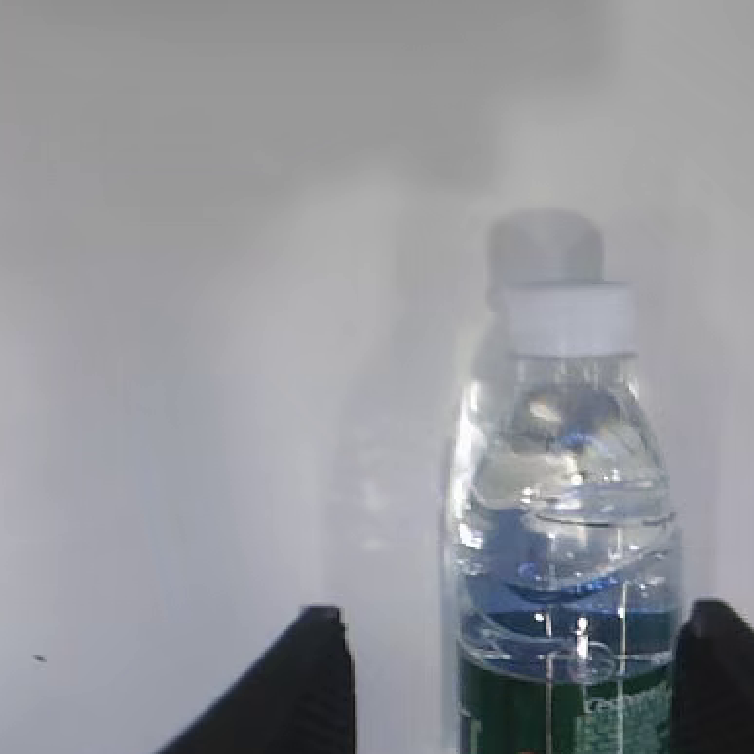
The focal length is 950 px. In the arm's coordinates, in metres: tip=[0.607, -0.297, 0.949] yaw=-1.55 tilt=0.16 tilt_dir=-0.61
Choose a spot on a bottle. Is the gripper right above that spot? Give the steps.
Bottle: at (567, 645)
Where the gripper would land: (445, 358)
Offset right in the picture ~ 0.026 m
Offset up in the picture ~ -0.059 m
Picture right, in the arm's axes = (cos(yaw), sin(yaw)) = (cos(-1.55), sin(-1.55)) = (0.021, -1.000)
Picture up, in the arm's axes = (-sin(yaw), cos(yaw)) = (1.000, 0.021)
Move = offset right * picture right + offset up * picture up = 0.026 * (0.021, -1.000) + (-0.059) * (1.000, 0.021) = (-0.058, -0.027) m
New position = tip + move = (0.607, -0.297) + (-0.058, -0.027) = (0.549, -0.324) m
Distance to move = sqrt((-0.058)**2 + (-0.027)**2) = 0.064 m
Lined up (within 0.02 m)? 0.064 >= 0.02, so no
